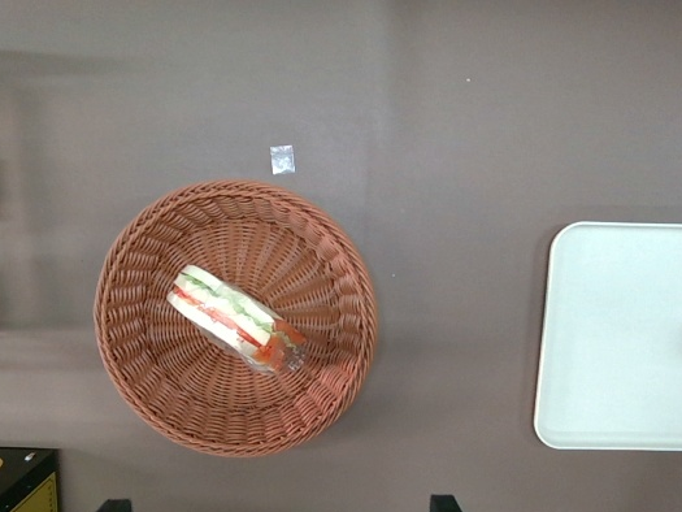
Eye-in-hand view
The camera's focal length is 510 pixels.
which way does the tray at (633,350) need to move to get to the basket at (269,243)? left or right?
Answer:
left
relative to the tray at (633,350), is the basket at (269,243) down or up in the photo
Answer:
up
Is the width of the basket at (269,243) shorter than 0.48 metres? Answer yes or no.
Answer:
yes
